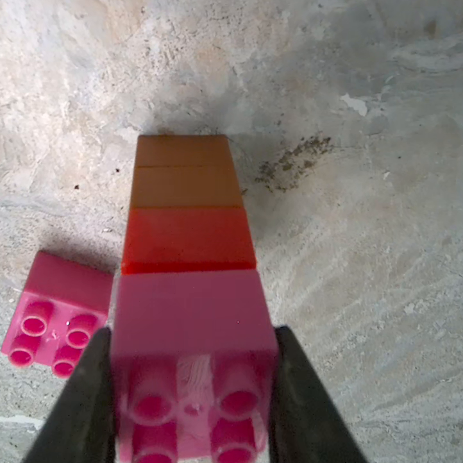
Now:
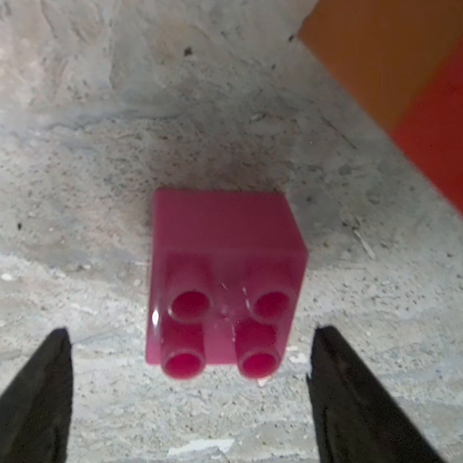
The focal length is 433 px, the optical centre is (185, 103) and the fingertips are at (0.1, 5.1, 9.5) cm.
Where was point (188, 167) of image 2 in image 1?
[61, 244]
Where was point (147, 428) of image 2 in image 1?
out of view
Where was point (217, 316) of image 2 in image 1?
[47, 336]
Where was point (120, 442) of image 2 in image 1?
out of view
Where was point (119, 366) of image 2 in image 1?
out of view
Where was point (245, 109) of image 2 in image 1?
[101, 224]
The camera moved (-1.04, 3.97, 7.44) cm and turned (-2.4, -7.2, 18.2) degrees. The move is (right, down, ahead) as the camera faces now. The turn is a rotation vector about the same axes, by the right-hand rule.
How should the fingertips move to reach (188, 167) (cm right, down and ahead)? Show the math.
Same point in image 1: (61, 244)
Lens distortion: small, but non-square pixels can throw off triangulation
Depth ≈ 9.9 cm
Right of the camera = (x - centre x) * depth / focal length = (188 - 185) * 9.9 / 433 = 0.1 cm
Down from the camera = (y - centre y) * depth / focal length = (167 - 103) * 9.9 / 433 = 1.5 cm
From the fingertips = (right, down, depth) - fingertips = (0.1, 1.5, 9.9) - (0.1, 5.1, 9.5) = (0.0, -3.6, 0.4) cm
Between the fingers? no
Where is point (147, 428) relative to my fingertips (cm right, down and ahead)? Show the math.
Same point in image 1: out of view, so can't triangulate
Depth ≈ 13.7 cm
Right of the camera ≈ -1.2 cm
Down from the camera ≈ 9.6 cm
From the fingertips = (right, down, depth) - fingertips = (-1.2, 9.6, 13.7) - (0.1, 5.1, 9.5) = (-1.3, 4.5, 4.2) cm
Between the fingers? no
